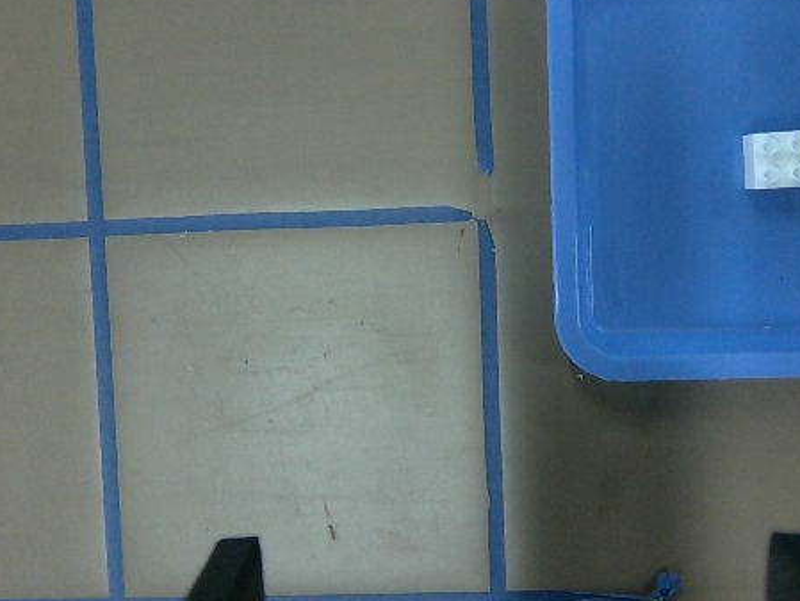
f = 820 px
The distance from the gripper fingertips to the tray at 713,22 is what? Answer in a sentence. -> The Euclidean distance from the gripper fingertips to the tray at 713,22 is 40.3 centimeters.
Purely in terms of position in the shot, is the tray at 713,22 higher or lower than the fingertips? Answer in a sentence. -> In the shot, the tray at 713,22 appears higher than the fingertips.
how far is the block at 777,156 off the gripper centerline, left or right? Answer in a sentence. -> The side offset from the fingertips to the block at 777,156 works out to 17.1 centimeters right.
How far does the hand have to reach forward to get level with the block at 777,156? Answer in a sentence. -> Projected onto the approach axis, the distance from the fingertips to the block at 777,156 comes to 31.9 centimeters.
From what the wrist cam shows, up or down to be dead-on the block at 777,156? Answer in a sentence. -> From the wrist cam's viewpoint, getting the tool on the block at 777,156 means going up.
